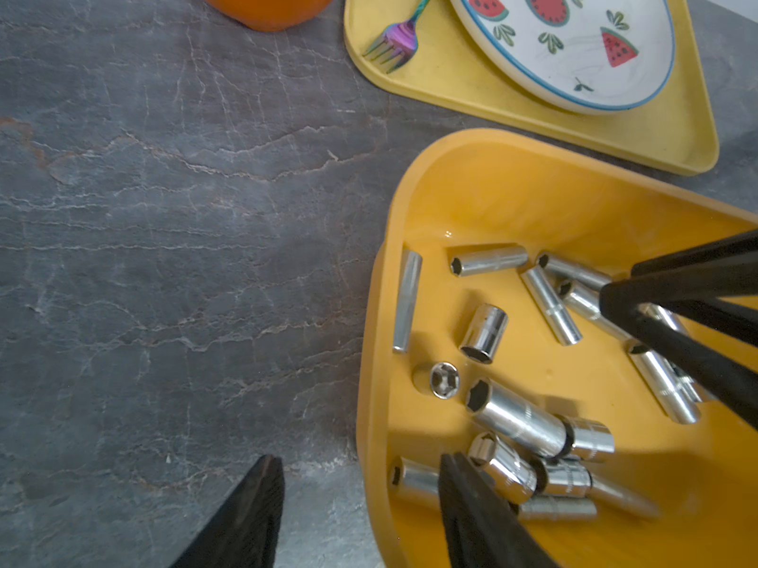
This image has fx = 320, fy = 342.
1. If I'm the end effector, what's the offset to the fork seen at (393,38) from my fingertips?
Right: 21 millimeters, then up: 129 millimeters, then forward: 182 millimeters
